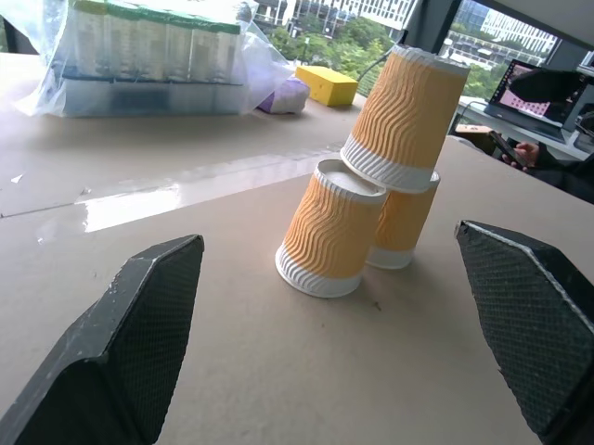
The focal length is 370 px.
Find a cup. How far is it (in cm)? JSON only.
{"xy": [322, 252], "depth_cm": 25.4}
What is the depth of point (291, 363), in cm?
20.6
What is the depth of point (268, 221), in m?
0.324
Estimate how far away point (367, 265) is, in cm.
30.7
